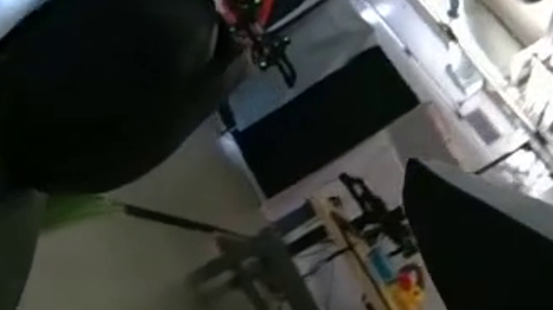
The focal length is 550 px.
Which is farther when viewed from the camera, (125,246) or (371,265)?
(371,265)

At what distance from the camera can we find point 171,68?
87 millimetres

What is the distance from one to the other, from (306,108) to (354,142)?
0.53 meters

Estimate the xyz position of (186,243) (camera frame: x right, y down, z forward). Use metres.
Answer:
(-0.540, 0.517, 3.271)

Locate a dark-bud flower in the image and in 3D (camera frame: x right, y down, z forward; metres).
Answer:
(98, 90), at (-0.029, -0.010, 0.085)

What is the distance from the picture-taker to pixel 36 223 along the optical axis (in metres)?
0.10

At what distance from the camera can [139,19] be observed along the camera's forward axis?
0.09m

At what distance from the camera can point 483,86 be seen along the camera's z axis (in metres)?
4.91

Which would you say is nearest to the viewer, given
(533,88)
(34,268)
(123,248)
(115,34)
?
(115,34)

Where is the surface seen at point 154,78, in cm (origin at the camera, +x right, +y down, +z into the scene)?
(-2.0, -1.2, 8.7)

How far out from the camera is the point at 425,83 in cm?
497.8

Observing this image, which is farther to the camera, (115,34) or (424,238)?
(424,238)

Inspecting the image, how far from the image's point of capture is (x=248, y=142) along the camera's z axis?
5216 mm

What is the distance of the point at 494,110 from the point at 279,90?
5.871ft

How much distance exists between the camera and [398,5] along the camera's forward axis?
16.340 ft

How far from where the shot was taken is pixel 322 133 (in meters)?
5.08

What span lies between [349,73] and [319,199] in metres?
2.43

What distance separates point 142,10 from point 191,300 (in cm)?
295.6
